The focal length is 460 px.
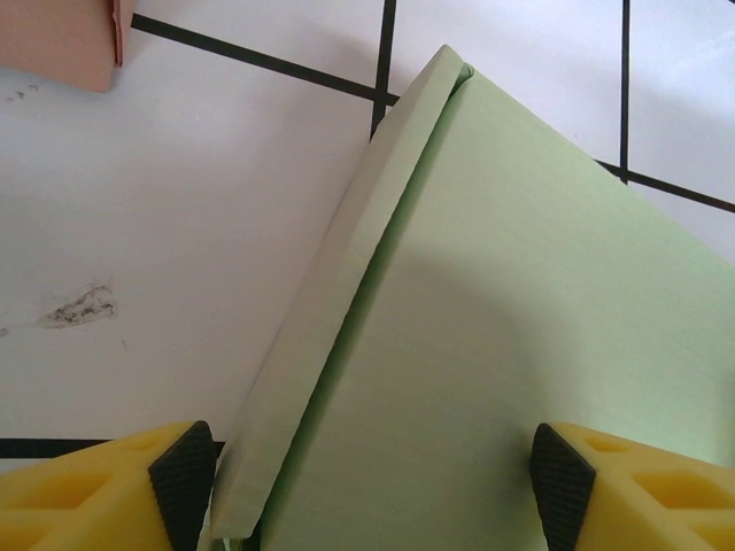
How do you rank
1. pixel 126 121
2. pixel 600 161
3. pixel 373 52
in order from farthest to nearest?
pixel 600 161
pixel 373 52
pixel 126 121

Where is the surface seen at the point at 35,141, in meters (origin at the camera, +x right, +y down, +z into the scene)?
(-0.073, -0.030, 0.099)

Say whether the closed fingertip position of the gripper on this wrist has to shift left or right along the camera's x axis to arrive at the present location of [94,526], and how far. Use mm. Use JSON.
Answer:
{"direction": "left", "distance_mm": 36}

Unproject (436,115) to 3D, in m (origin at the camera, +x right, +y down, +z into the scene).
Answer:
(0.014, -0.033, 0.091)

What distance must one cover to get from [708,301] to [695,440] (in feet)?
0.119

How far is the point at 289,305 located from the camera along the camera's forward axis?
0.117 metres

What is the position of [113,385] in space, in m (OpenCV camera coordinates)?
(-0.056, 0.024, 0.100)

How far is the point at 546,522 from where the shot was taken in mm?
88

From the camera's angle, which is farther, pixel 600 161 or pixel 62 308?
pixel 600 161

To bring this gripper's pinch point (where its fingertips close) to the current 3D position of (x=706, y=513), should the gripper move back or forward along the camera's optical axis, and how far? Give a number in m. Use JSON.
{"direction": "back", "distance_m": 0.035}

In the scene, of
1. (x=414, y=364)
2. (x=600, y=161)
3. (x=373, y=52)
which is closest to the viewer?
(x=414, y=364)

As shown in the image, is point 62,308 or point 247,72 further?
point 247,72

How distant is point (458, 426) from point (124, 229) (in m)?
0.086

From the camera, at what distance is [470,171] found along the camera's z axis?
9.3 centimetres

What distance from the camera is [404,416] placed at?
0.083 metres

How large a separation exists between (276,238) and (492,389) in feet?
0.210

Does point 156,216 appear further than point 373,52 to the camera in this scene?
No

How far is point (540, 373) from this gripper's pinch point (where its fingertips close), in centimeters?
3.8

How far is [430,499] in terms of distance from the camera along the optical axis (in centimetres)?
8.5

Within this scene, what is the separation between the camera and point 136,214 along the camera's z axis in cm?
10.5

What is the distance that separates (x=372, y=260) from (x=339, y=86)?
2.62 inches

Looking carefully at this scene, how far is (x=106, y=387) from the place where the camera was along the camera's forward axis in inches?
3.93

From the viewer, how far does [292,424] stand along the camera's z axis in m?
0.076

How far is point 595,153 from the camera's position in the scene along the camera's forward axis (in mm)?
164

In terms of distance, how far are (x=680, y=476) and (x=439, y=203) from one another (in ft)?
0.198

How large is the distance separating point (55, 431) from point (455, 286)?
89 millimetres

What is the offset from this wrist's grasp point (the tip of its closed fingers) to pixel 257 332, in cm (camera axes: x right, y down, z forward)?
(-2.8, -2.1, 2.0)
